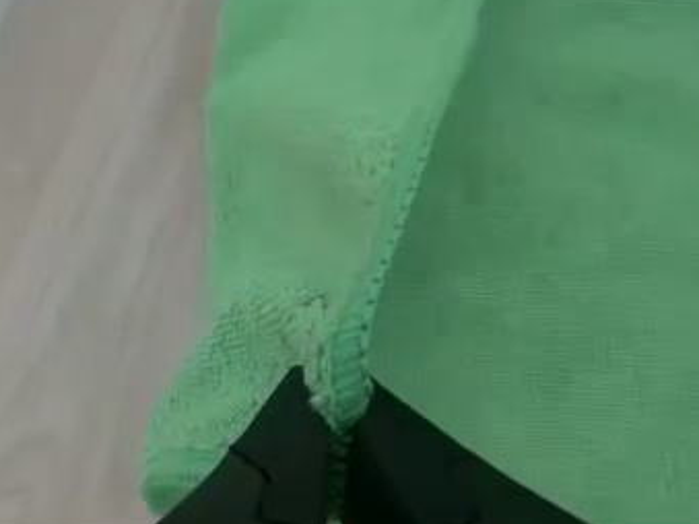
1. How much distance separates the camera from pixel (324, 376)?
0.093 meters
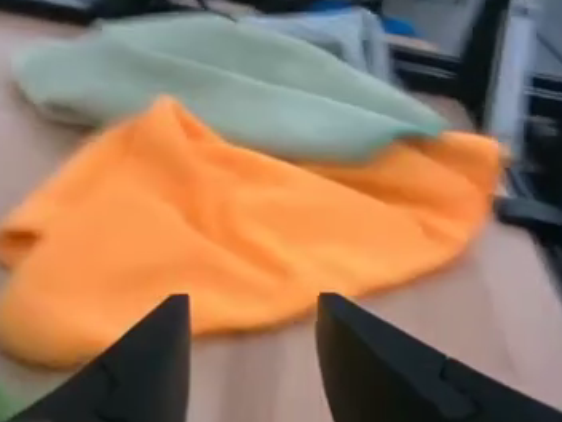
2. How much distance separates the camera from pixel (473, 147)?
0.361 meters
